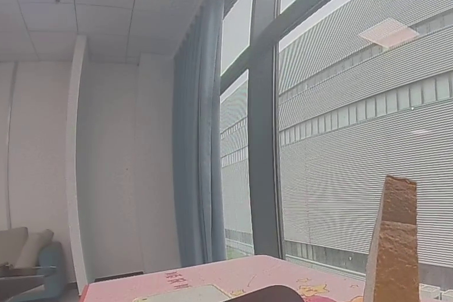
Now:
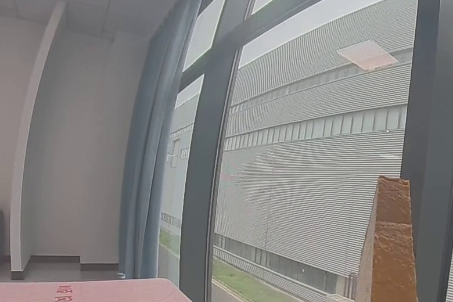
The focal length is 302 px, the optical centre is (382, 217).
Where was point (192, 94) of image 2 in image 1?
[237, 94]
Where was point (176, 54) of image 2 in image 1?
[211, 62]
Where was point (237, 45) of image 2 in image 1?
[274, 40]
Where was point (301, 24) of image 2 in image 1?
[341, 8]
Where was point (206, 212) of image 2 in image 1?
[274, 199]
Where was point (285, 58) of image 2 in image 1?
[332, 42]
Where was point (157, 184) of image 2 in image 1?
[216, 186]
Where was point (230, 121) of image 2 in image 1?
[283, 111]
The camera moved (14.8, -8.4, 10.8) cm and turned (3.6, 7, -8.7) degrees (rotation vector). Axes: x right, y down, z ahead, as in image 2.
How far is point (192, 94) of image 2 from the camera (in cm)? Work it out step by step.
In image 1: (237, 94)
Lens distortion: too large to triangulate
Depth by eye ≈ 188.6 cm
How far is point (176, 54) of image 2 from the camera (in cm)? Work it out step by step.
In image 1: (211, 62)
Lens distortion: too large to triangulate
Depth by eye ≈ 185.7 cm
